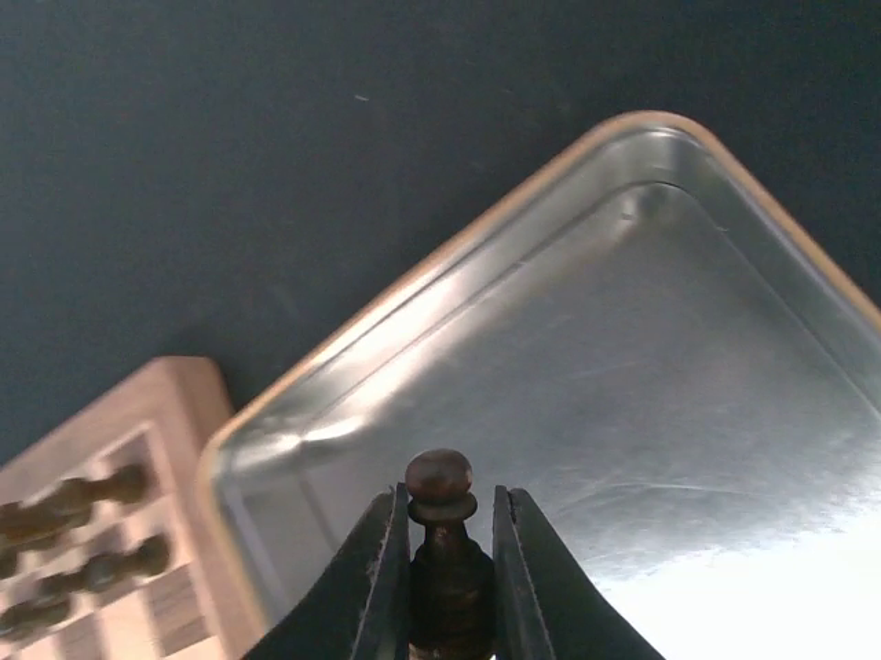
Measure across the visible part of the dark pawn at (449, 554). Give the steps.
Real size ≈ 1.2 cm
Endpoints: (414, 556), (483, 553)
Apparent size = √((483 - 414)² + (556 - 553)²) = 69 px
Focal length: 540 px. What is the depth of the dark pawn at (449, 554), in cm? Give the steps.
Depth = focal length · real size / apparent size = 540 · 1.2 / 69 = 9.4 cm
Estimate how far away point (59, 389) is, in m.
0.292
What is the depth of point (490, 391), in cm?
19.7
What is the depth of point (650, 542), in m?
0.172
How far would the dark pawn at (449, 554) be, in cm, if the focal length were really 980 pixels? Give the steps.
Depth = focal length · real size / apparent size = 980 · 1.2 / 69 = 17.0 cm
